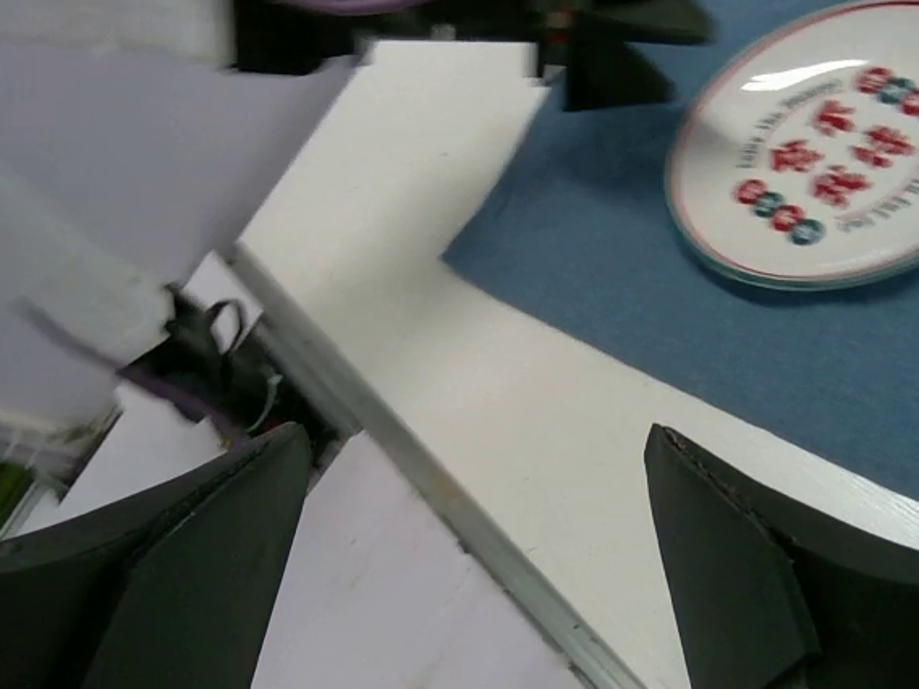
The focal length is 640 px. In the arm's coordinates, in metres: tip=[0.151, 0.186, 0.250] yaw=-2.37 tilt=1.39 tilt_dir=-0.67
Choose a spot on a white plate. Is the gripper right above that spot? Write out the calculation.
White plate: at (847, 149)
Going straight down, the gripper lands at: (741, 572)
Error right in the picture ≈ 0.099 m
Error up in the picture ≈ 0.229 m
Picture right, in the arm's axes = (cos(yaw), sin(yaw)) = (cos(-2.37), sin(-2.37)) = (-0.717, -0.697)
Picture up, in the arm's axes = (-sin(yaw), cos(yaw)) = (0.697, -0.717)
Move = error right × picture right + error up × picture up = 0.099 × (-0.717, -0.697) + 0.229 × (0.697, -0.717) = (0.089, -0.233) m
Goal = tip + move = (0.151, 0.186) + (0.089, -0.233) = (0.240, -0.047) m
Length of the move = √(0.089² + (-0.233)²) = 0.249 m
Lined up (within 0.02 m)? 0.249 ≥ 0.02, so no
